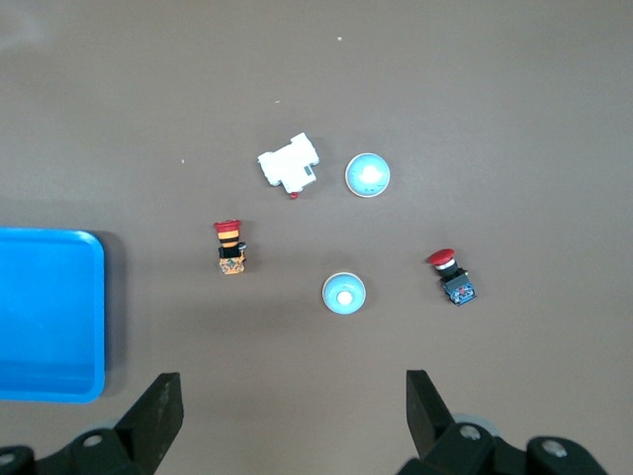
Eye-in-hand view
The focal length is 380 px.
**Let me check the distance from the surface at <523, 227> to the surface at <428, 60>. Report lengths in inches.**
Approximately 11.0 in.

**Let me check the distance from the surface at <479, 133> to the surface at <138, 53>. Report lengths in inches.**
Approximately 20.3 in.

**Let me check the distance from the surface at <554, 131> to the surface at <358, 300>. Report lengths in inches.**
Approximately 14.7 in.

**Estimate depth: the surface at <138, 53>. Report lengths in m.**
Maybe 0.563 m.

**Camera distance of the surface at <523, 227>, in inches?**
Roughly 22.1 in.

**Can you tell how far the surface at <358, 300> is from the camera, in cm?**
Roughly 54.9 cm.

